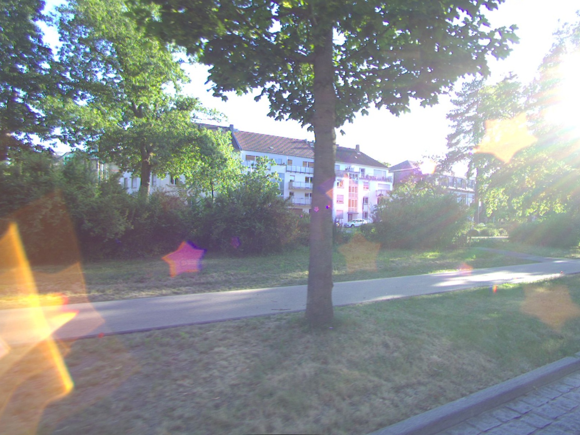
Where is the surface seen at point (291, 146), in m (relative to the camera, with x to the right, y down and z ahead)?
(0.18, -12.36, 64.94)

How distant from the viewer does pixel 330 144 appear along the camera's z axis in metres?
4.10

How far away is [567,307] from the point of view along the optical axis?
19.5 ft

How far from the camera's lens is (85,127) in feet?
97.2

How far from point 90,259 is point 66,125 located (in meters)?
21.1

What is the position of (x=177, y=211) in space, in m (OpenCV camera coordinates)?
(-3.03, -0.15, 9.51)

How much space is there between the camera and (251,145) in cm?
5995

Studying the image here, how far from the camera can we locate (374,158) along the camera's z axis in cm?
7574

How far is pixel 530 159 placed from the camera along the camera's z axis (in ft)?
79.7

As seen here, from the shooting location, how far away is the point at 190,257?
30.2 feet

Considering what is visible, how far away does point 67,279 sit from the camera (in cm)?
652

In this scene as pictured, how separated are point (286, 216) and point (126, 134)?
67.7ft

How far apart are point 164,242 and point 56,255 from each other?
8.28ft

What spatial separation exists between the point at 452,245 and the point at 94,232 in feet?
43.5

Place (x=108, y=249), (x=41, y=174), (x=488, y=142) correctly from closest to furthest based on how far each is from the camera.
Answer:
(x=41, y=174), (x=108, y=249), (x=488, y=142)

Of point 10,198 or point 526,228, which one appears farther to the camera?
point 526,228

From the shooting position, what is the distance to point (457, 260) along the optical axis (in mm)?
11703

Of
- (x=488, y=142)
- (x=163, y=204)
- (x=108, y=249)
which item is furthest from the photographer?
(x=488, y=142)

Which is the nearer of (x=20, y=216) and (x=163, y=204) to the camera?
(x=20, y=216)

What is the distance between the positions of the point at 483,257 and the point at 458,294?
7.30 m

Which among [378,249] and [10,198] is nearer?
[10,198]

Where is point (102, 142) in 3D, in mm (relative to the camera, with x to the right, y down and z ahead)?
(-13280, -5074, 24991)

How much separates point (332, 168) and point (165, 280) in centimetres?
442
